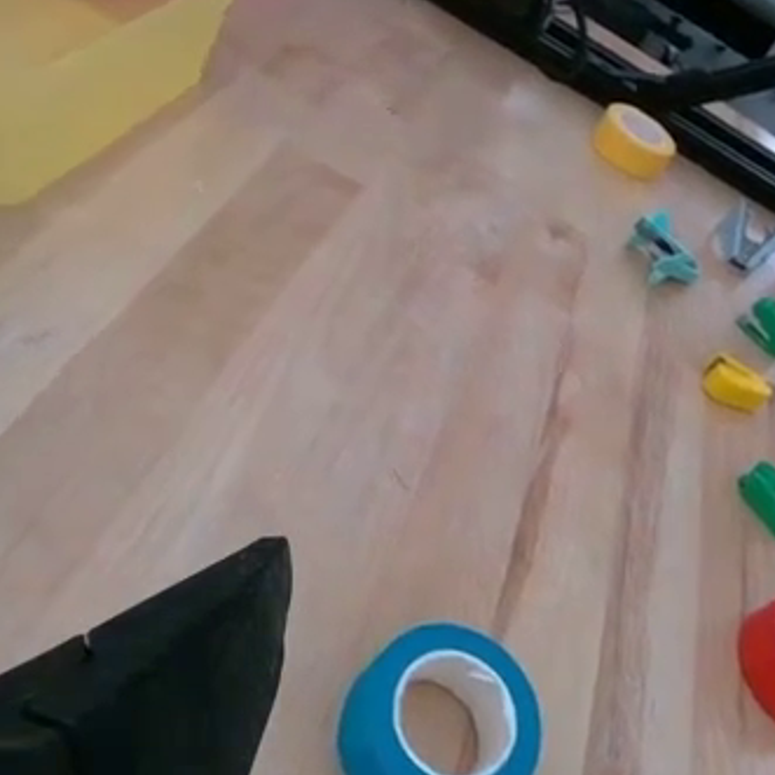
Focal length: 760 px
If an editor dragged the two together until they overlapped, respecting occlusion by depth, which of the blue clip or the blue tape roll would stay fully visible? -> the blue tape roll
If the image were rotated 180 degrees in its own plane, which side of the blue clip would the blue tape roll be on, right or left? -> right
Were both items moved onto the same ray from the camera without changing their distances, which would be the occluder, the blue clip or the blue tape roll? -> the blue tape roll
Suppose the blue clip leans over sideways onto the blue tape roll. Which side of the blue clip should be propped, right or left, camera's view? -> left
